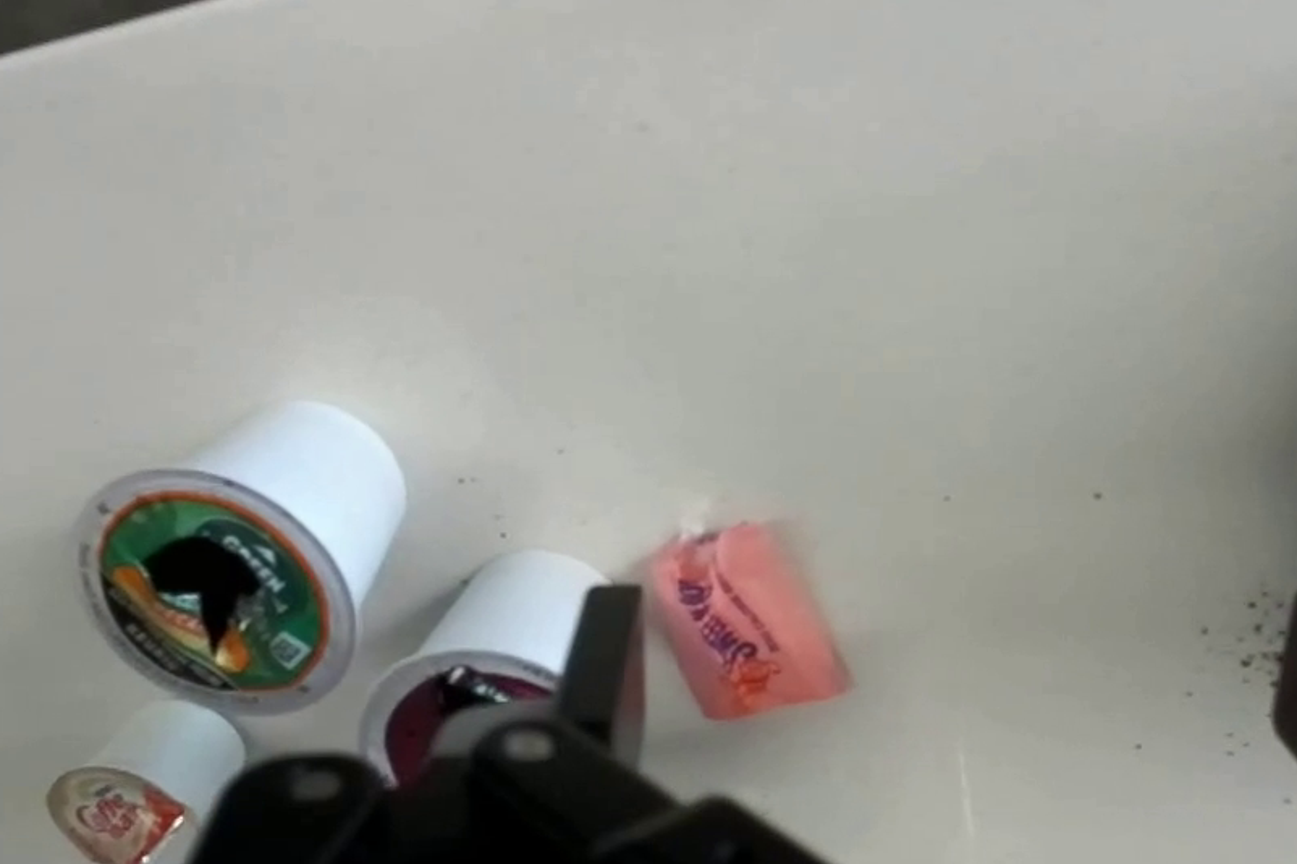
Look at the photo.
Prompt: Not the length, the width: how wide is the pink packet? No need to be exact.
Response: Measured across, the pink packet comes to 3 cm.

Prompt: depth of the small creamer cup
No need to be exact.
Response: The distance between the camera and the small creamer cup comes out to 25 cm.

